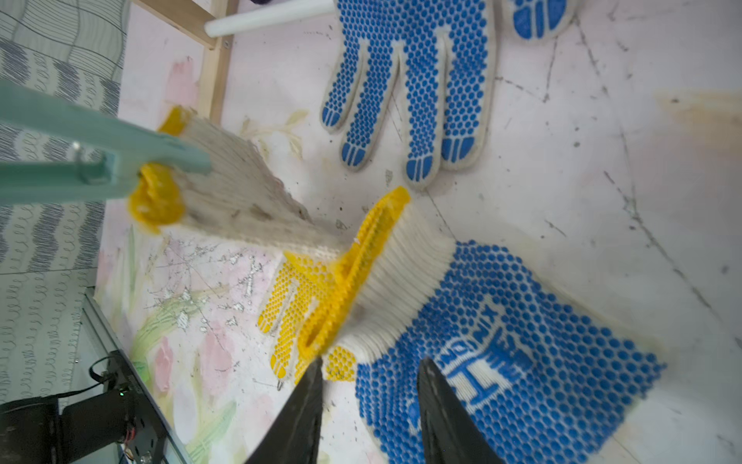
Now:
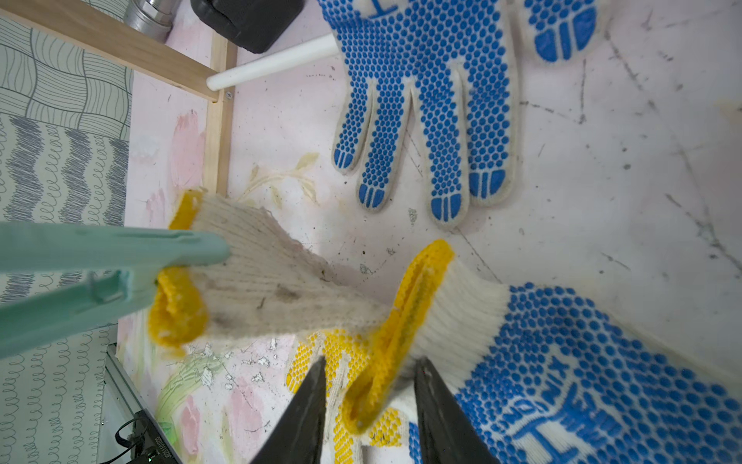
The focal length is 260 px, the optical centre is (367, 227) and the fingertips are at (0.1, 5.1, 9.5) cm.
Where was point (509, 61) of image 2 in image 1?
[489, 34]
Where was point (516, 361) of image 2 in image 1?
[455, 304]
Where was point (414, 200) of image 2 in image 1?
[391, 162]
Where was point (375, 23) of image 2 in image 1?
out of view
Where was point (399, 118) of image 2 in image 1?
[386, 82]
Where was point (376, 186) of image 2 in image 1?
[359, 145]
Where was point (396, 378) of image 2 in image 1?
[354, 303]
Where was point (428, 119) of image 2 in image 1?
[412, 84]
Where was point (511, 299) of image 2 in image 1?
[456, 250]
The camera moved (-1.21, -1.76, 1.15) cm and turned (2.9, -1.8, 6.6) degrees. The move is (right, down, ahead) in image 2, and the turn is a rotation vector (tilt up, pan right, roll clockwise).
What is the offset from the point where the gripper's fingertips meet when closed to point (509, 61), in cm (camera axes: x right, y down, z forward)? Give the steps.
Match in image 1: (489, 34)
Lens distortion: small
With the camera's turn undone = (489, 34) rotated by (-2.9, 1.8, -6.6) degrees = (473, 39)
Parallax in x = 473 - 509 = -36 px
Pixels from centre = 473 - 367 = 106 px
Depth = (focal length * move right - pixels from centre * move ahead) / parallax = (260 * (-1.21) - 106 * 1.15) / (-36) = (-314.6 - 121.9) / (-36) = -436.5 / (-36) = 12.1 cm
Right of the camera ~ 6.6 cm
Down from the camera ~ -7.2 cm
From the fingertips = (right, down, depth) - fingertips = (6.6, -7.2, 12.1) - (0.1, 5.1, 9.5) = (6.5, -12.3, 2.6) cm
Between the fingers? no
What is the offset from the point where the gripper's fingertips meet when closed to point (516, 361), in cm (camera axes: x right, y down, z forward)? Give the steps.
Match in image 1: (455, 304)
Lens distortion: small
With the camera's turn undone = (455, 304) rotated by (-2.9, 1.8, -6.6) degrees = (475, 308)
Parallax in y = 308 - 361 = -53 px
Pixels from centre = 308 - 227 = 81 px
Depth = (focal length * move down - pixels from centre * move ahead) / parallax = (260 * (-1.76) - 81 * 1.15) / (-53) = (-457.6 - 93.15) / (-53) = -550.75 / (-53) = 10.4 cm
Right of the camera ~ 6.0 cm
Down from the camera ~ 5.0 cm
From the fingertips = (right, down, depth) - fingertips = (6.0, 5.0, 10.4) - (0.1, 5.1, 9.5) = (5.9, -0.1, 0.9) cm
Between the fingers? no
